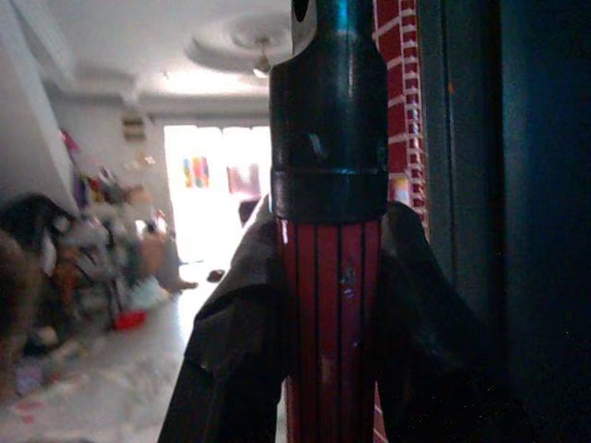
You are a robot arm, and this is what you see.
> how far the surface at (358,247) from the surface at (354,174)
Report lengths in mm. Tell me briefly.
roughly 13 millimetres
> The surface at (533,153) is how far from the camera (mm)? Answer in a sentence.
The depth is 502 millimetres.
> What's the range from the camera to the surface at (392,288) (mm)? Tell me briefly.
About 65 millimetres.
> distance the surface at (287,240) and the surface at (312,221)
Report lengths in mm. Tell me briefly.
Just about 7 millimetres.
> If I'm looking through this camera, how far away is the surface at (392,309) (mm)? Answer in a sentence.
The depth is 63 millimetres.
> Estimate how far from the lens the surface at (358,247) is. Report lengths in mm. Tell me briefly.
66 millimetres or so.
